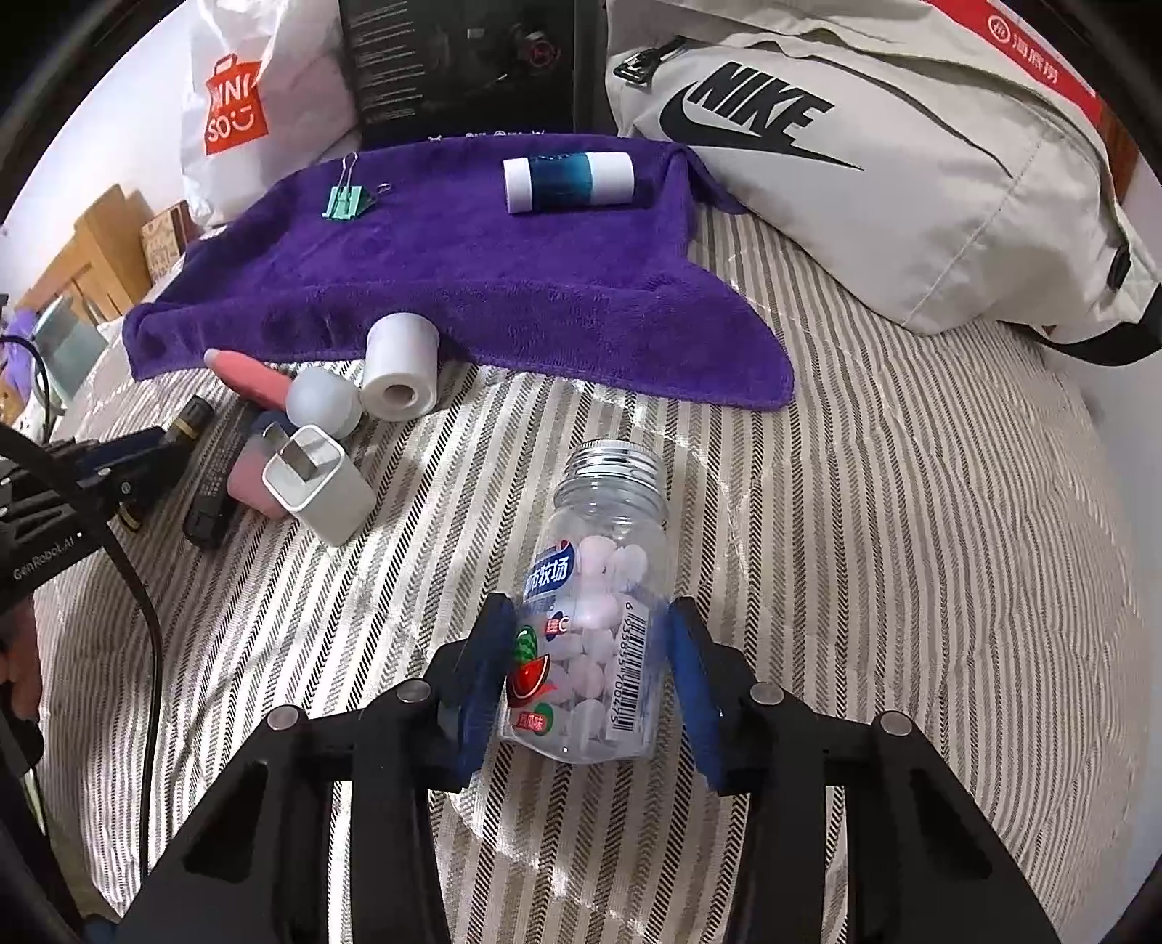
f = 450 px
The grey Nike bag located at (821, 145) doesn't move. Which way, right or left, does the bottle located at (582, 690) need to travel in the image to reach it?
=> Right.
The grey Nike bag located at (821, 145) is staying where it is; to get the bottle located at (582, 690) there, must it go farther from the camera or closer to it?
=> Farther.
Pretend the robot grabs the small white roll located at (397, 391) and brings it to the grey Nike bag located at (821, 145). Does the gripper carry it left or right in the frame?
=> Right.
